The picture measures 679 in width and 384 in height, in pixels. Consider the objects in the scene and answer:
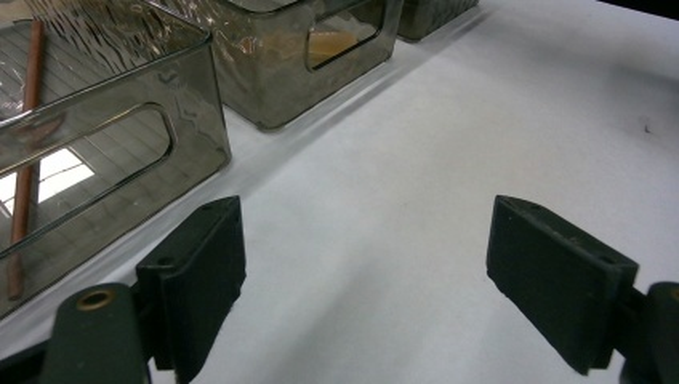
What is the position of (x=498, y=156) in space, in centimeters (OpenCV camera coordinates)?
(10.6, -2.4, 23.1)

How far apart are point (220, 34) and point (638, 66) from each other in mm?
383

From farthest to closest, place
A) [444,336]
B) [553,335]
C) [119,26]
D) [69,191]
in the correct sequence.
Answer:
[119,26], [69,191], [444,336], [553,335]

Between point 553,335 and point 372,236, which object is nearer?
point 553,335

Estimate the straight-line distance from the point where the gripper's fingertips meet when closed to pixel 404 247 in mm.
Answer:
72

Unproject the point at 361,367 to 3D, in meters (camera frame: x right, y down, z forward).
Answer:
(0.009, 0.071, 0.140)

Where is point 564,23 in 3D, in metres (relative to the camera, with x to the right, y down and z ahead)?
(0.253, -0.190, 0.387)

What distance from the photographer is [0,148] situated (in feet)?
0.35

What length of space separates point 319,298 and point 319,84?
0.476 feet

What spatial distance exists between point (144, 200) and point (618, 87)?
1.249 ft

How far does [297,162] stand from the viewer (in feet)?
0.70

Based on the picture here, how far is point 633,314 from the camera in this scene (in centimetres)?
6.3

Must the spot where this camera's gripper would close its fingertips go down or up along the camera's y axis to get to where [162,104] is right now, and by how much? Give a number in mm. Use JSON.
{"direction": "up", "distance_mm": 45}

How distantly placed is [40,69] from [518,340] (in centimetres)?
34.2

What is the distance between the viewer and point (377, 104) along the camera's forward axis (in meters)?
0.26

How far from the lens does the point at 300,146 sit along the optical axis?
0.728ft

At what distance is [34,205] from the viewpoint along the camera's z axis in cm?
17.2

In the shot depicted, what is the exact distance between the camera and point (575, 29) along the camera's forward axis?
379 mm

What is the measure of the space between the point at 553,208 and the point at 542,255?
0.15 meters

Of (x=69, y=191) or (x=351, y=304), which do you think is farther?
(x=69, y=191)

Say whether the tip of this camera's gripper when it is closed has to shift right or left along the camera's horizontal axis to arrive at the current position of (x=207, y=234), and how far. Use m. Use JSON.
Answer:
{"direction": "left", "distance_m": 0.038}

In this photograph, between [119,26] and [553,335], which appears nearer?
[553,335]

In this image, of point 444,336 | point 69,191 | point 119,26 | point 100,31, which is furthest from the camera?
point 100,31

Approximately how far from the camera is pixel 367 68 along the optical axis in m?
0.28

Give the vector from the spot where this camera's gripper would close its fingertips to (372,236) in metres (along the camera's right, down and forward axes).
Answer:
(0.008, 0.015, 0.068)

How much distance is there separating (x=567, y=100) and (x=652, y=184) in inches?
3.71

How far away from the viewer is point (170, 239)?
0.07 m
